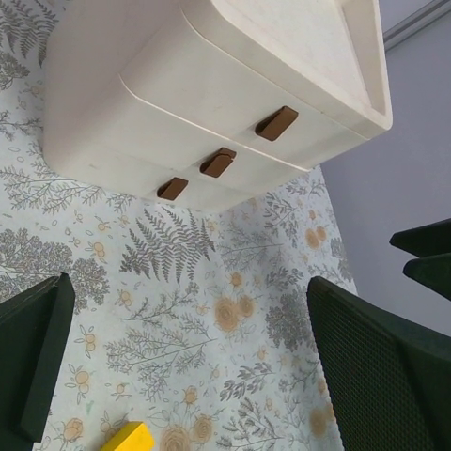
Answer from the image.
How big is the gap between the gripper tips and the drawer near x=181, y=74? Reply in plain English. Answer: Straight-line range from the fingertips to the drawer near x=181, y=74: 20 centimeters.
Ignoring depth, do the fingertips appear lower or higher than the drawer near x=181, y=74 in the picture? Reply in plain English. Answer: The fingertips are lower in the picture.
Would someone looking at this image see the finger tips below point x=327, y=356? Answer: No.
